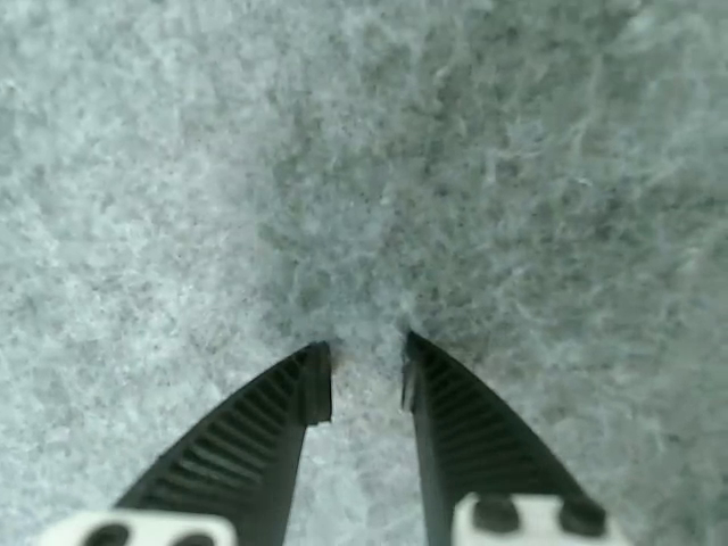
Estimate the distance from the camera to the spot at x=687, y=439. Use m. Return JSON.
=> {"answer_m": 0.162}
what is distance of the spot at x=684, y=178 to the camera
Use m. Return JSON.
=> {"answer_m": 0.134}
I need the actual distance from the spot at x=687, y=439 to the spot at x=477, y=474, not the on-screen one. Use m. Return JSON.
=> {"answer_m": 0.113}
The spot at x=441, y=332 to the spot at x=428, y=91, how far (m)? Return JSON.
=> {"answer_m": 0.067}
Please tell me whether the spot at x=218, y=363 or the spot at x=477, y=474 is farther from the camera. Return JSON.
=> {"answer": "spot at x=218, y=363"}
the depth at the spot at x=231, y=65 (m)? Return JSON.
=> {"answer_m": 0.126}
Determine the additional camera distance of the spot at x=441, y=332 over the spot at x=428, y=91. Use m. Return JSON.
=> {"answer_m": 0.023}
